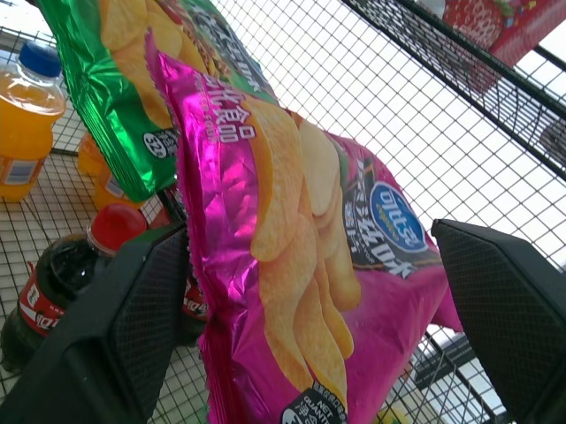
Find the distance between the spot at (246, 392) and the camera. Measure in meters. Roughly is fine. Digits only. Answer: 0.07
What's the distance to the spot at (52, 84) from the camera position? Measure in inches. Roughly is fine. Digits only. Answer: 12
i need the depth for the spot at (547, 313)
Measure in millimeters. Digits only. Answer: 60
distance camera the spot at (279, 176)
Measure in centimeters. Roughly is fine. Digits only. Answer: 10
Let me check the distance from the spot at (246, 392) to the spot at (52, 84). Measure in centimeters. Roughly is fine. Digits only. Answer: 32
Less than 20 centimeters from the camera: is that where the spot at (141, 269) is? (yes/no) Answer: yes
